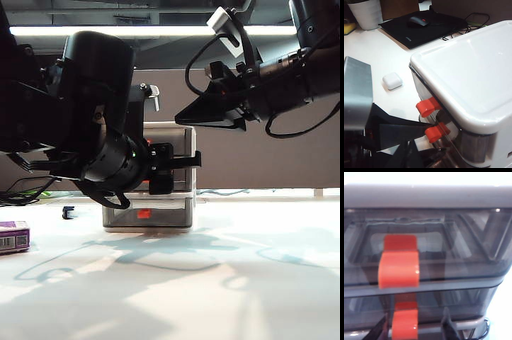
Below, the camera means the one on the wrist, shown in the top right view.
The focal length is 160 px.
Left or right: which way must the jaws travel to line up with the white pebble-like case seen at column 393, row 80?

Left

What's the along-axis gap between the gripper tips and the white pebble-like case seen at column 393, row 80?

28.9 centimetres

